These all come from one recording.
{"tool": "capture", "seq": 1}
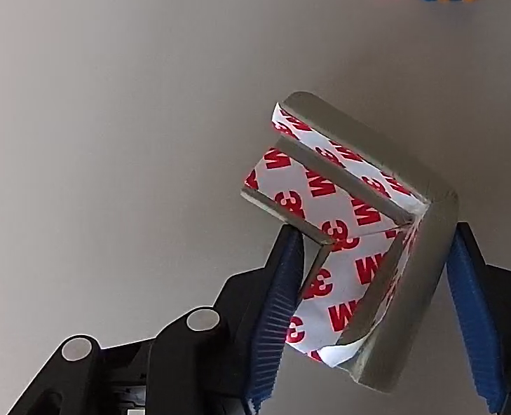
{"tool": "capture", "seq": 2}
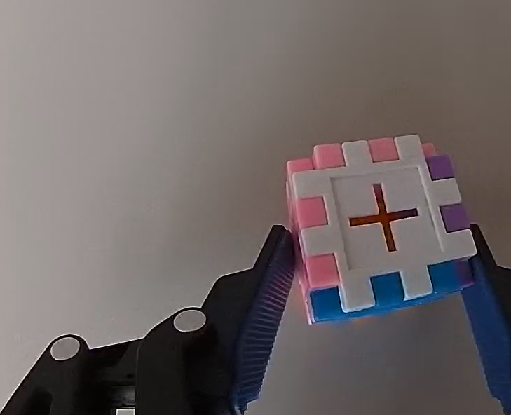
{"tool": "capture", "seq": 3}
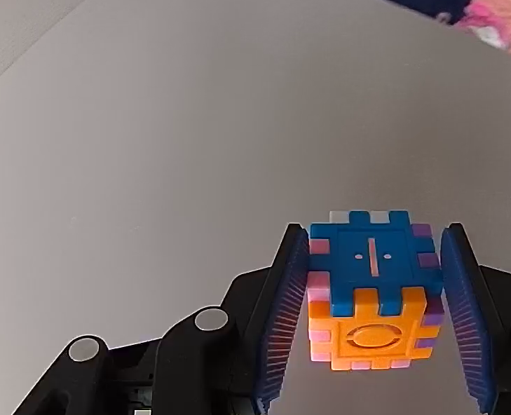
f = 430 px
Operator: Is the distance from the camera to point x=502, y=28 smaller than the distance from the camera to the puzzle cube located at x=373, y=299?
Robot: no
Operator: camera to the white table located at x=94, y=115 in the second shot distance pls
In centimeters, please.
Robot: 14.9 cm
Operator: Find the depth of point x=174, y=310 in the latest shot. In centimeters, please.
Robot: 20.6 cm
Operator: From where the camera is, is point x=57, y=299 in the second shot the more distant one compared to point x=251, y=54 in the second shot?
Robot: no
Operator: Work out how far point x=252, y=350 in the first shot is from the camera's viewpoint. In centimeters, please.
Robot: 7.9 cm
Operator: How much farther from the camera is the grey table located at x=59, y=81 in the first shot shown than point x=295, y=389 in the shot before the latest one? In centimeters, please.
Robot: 3.5 cm
